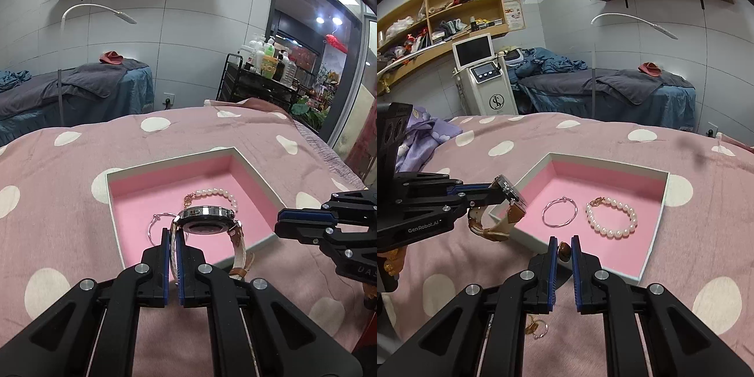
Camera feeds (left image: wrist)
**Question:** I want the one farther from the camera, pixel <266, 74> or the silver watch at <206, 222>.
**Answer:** Pixel <266, 74> is the more distant one.

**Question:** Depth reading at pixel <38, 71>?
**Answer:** Estimated at 95.4 centimeters.

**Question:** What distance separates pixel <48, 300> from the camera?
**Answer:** 11.7 centimeters, roughly.

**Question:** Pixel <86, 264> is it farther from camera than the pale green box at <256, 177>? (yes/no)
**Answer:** no

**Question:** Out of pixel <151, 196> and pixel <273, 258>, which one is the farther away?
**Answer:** Farther: pixel <151, 196>

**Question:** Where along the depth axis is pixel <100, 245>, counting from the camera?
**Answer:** Looks like 18.7 centimeters.

